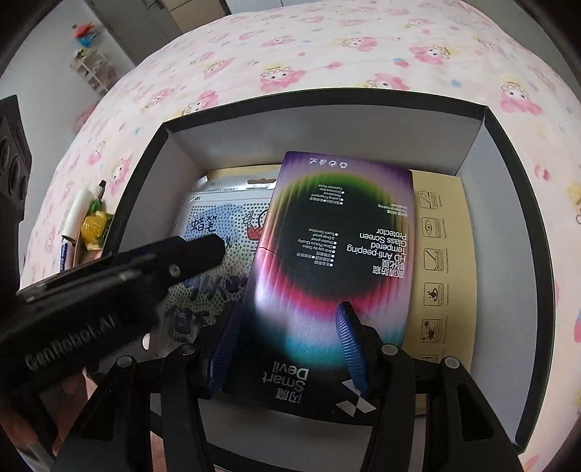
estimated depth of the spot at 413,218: 135 mm.
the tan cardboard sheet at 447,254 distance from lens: 146 mm.
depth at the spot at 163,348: 160 mm.
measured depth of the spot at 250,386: 115 mm.
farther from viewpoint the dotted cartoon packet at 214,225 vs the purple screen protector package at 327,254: The dotted cartoon packet.
